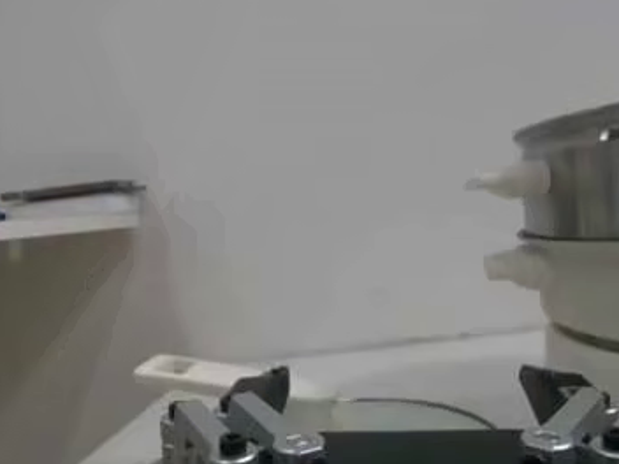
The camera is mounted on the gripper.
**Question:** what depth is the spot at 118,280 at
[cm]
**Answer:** 85.0

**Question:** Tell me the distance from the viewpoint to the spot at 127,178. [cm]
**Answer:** 84.2

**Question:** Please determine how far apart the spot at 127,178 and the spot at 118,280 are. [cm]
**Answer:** 14.4

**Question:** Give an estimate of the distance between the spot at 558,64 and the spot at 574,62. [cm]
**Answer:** 2.0

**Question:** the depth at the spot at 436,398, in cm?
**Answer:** 55.7

